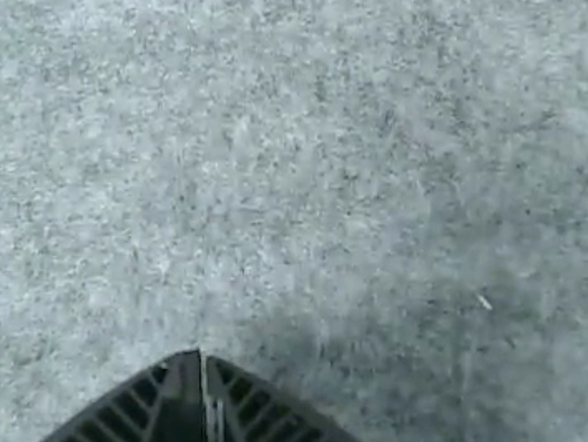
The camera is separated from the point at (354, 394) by 6.6 in.
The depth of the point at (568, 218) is 7.3 in.
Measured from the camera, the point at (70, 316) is 6.9 in away.
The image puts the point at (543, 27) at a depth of 8.2 in.
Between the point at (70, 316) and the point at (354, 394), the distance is 2.7 in.
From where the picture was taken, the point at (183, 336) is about 6.8 in away.
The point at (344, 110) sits 7.8 in from the camera.
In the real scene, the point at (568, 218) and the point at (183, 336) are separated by 3.8 in, point to point.
